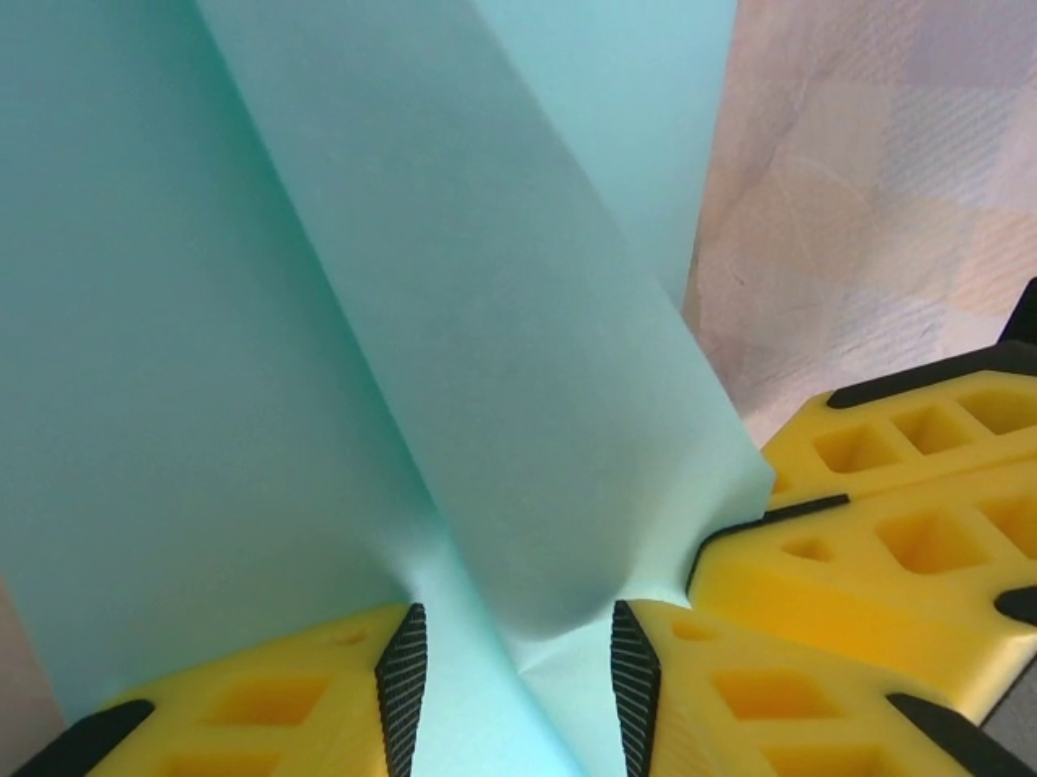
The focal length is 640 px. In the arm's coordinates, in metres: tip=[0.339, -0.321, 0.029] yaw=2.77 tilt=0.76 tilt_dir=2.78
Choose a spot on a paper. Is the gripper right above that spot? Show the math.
Paper: at (221, 492)
Going straight down, the gripper lands at: (499, 619)
Gap right in the image ≈ -0.032 m
Gap up in the image ≈ 0.035 m
Image right, in the arm's axes = (cos(yaw), sin(yaw)) = (cos(2.77), sin(2.77)) = (-0.932, 0.363)
Image up, in the arm's axes = (-sin(yaw), cos(yaw)) = (-0.363, -0.932)
Move = gap right · image right + gap up · image up = -0.032 · (-0.932, 0.363) + 0.035 · (-0.363, -0.932) = (0.017, -0.044) m
Target = tip + move = (0.339, -0.321) + (0.017, -0.044) = (0.356, -0.365) m
Distance to move = √(0.017² + (-0.044)²) = 0.047 m
Lined up (within 0.02 m)? 0.047 ≥ 0.02, so no
